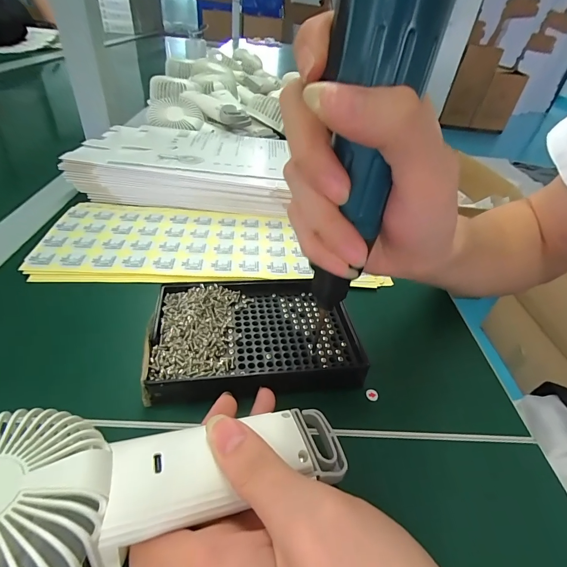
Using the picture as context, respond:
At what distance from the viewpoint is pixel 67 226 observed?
33.6 cm

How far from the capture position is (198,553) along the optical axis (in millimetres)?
116

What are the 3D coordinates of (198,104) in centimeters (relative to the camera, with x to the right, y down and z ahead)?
(-13.2, -27.8, 52.7)

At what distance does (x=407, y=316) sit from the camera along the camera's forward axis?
12.00 inches

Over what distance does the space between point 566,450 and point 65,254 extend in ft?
1.55

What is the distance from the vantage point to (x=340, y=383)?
0.757 feet

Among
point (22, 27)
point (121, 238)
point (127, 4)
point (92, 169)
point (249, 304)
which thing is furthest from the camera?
point (127, 4)

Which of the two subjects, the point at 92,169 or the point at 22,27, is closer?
the point at 92,169

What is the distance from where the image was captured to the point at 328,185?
146mm

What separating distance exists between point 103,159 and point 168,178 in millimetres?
74

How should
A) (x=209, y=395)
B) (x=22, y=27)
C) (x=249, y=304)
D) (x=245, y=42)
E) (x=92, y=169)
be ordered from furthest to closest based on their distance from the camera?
(x=245, y=42), (x=22, y=27), (x=92, y=169), (x=249, y=304), (x=209, y=395)

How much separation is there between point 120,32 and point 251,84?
145.2cm

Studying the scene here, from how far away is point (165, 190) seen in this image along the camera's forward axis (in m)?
0.38

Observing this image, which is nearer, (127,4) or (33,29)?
(33,29)

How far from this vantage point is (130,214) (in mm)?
369

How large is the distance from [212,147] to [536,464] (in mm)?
435

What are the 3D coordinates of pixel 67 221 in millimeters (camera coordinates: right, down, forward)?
(-218, -62, 342)

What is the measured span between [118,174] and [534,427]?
49.3 cm

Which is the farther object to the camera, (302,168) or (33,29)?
(33,29)

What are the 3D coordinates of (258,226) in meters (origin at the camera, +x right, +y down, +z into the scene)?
(-0.028, -0.064, 0.378)

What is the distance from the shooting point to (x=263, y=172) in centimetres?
39.3

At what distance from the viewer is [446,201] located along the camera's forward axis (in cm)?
14.7

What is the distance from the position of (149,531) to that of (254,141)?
452 millimetres
